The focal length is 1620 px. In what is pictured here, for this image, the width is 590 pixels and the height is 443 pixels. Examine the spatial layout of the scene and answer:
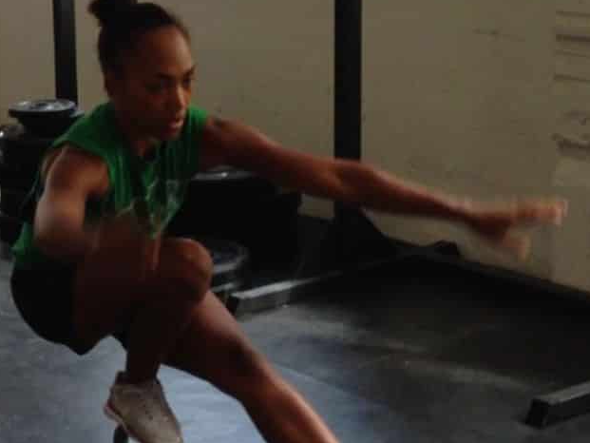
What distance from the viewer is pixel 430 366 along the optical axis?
3650 mm

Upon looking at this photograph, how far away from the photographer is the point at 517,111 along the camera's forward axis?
428 cm

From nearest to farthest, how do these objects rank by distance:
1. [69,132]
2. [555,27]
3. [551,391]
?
1. [69,132]
2. [551,391]
3. [555,27]

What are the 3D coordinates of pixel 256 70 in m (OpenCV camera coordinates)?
(-0.12, -0.47, 5.08)

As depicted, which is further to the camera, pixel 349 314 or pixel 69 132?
pixel 349 314

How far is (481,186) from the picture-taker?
442cm

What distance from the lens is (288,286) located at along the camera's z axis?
412 centimetres

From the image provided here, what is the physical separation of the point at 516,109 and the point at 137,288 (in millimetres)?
2099

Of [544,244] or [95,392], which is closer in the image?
[95,392]

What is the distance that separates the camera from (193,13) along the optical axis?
5.27 metres

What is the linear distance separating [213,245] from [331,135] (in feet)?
2.08

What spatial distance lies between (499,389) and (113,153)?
1440 millimetres

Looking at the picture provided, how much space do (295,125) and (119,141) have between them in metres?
2.64

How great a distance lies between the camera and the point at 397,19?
4.56 m

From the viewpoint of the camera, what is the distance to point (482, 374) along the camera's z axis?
3.60 m

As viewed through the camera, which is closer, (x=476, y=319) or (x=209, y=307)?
(x=209, y=307)

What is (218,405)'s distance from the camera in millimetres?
3398

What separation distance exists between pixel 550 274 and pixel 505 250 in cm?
197

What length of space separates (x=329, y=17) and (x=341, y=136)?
0.72 meters

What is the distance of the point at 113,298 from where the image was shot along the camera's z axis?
7.88ft

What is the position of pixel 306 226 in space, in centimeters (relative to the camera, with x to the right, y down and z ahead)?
(3, 2, 486)

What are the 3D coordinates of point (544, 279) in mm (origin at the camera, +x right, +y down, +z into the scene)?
(649, 152, 4220)

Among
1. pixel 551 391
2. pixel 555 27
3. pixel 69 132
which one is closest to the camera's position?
pixel 69 132
